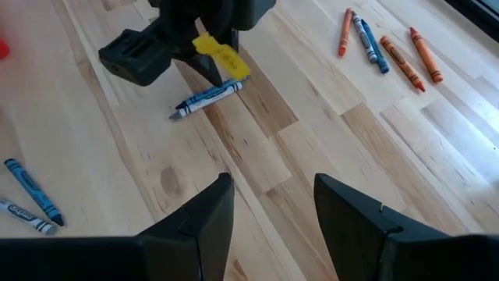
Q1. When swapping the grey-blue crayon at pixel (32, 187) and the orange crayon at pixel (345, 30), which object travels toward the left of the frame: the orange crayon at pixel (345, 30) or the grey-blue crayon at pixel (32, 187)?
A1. the orange crayon

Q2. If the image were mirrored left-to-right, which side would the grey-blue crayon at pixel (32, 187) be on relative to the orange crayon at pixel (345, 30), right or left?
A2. right

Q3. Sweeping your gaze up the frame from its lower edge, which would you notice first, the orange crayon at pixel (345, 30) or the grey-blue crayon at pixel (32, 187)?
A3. the grey-blue crayon

